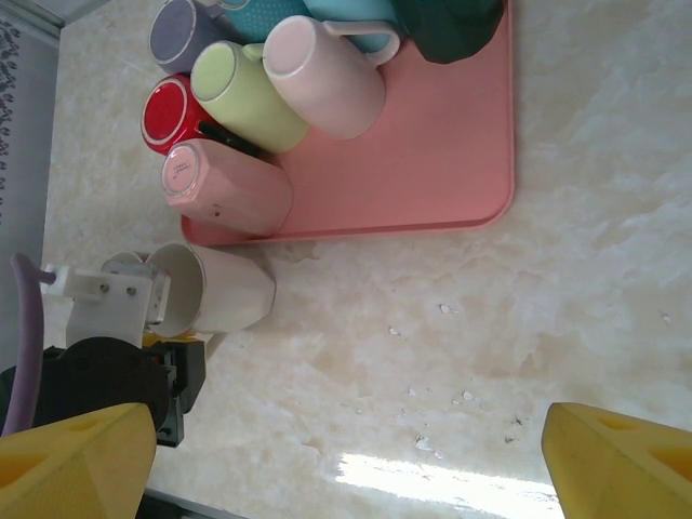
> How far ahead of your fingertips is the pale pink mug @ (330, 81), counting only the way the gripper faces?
The pale pink mug @ (330, 81) lies ahead of the gripper tips, along the gripper axis, by 309 mm.
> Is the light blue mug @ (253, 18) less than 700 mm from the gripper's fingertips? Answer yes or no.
yes
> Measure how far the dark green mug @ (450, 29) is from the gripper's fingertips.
Right now, the dark green mug @ (450, 29) is 343 mm from the gripper tips.
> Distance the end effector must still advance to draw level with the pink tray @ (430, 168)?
In the gripper's forward direction, the gap from the tips to the pink tray @ (430, 168) measures 309 mm.
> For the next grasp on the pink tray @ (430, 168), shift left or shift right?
Horizontally, the pink tray @ (430, 168) is offset from the gripper to the right.
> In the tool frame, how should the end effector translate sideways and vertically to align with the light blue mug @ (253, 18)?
Aligning the claw with the light blue mug @ (253, 18) in gripper coordinates takes 82 mm left and 106 mm up.
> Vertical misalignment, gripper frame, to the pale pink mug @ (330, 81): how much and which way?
The up/down move of the end effector in its own frame that lines it up with the pale pink mug @ (330, 81) is 56 mm up.
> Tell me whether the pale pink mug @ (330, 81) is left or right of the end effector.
In this image, the pale pink mug @ (330, 81) sits on the gripper's left.
